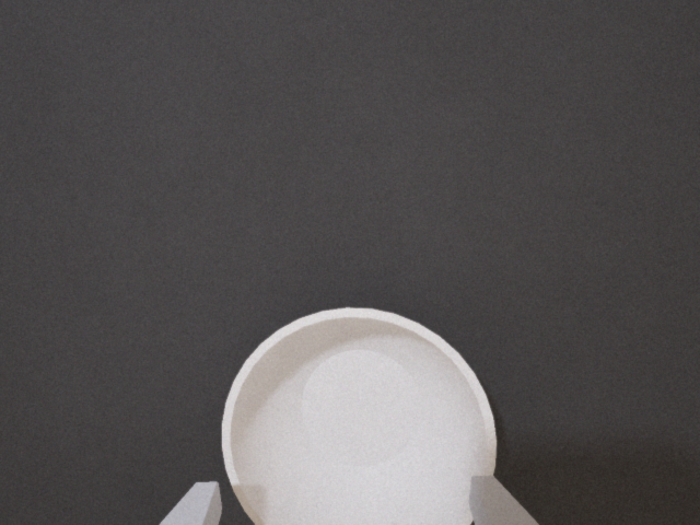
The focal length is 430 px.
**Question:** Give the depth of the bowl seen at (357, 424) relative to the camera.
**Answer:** 176 millimetres

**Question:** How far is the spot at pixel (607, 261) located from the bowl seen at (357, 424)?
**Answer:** 118 millimetres

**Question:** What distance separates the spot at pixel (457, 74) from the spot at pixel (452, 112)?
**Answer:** 14 millimetres

